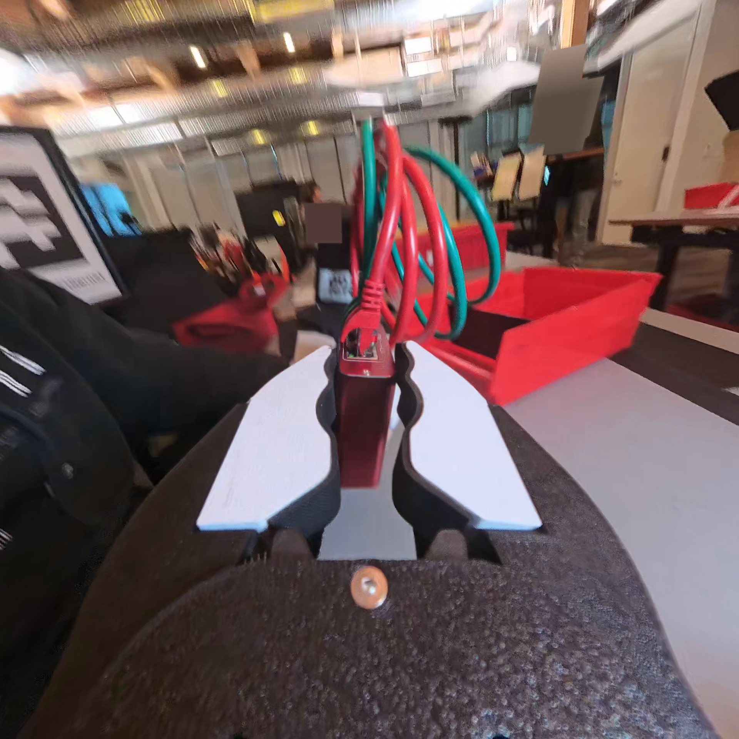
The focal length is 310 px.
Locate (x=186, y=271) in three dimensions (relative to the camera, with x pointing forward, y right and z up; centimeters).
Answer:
(109.6, -64.6, 34.6)

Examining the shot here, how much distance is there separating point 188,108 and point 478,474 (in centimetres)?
620.3

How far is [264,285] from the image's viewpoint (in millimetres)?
1200

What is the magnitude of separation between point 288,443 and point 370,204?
9.9 cm

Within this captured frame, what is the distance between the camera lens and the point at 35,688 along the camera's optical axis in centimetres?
18.3

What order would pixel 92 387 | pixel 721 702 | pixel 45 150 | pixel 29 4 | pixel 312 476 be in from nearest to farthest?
pixel 312 476 → pixel 721 702 → pixel 92 387 → pixel 45 150 → pixel 29 4

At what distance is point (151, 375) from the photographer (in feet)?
1.181

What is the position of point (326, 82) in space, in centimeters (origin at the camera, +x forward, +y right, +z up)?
(443.6, -62.0, 411.1)

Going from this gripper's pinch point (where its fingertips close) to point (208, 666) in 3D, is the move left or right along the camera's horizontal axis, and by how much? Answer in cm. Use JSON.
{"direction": "left", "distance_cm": 2.1}

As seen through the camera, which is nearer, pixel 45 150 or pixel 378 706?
pixel 378 706

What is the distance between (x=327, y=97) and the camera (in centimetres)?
466.6

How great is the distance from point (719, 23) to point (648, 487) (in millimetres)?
5760

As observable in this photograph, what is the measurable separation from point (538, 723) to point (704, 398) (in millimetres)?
454

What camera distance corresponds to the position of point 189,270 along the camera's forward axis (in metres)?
1.113

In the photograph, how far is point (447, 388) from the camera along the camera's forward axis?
101 mm

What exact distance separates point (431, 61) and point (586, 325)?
6117mm

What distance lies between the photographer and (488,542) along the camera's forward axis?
0.060 metres

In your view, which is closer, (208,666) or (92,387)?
(208,666)

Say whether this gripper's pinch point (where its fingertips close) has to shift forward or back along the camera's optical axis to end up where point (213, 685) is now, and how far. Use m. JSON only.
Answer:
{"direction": "back", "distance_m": 0.104}

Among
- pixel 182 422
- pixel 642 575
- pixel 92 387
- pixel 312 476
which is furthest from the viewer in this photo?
pixel 182 422

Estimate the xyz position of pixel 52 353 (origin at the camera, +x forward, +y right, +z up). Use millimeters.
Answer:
(291, -298, 15)

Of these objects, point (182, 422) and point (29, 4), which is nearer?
point (182, 422)

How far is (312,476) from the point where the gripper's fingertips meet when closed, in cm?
8.1

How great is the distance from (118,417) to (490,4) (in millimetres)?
4600

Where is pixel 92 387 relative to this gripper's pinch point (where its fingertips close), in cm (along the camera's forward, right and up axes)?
(17.4, -28.4, -2.6)

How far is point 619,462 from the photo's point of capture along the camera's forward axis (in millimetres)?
277

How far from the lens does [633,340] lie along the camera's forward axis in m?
0.476
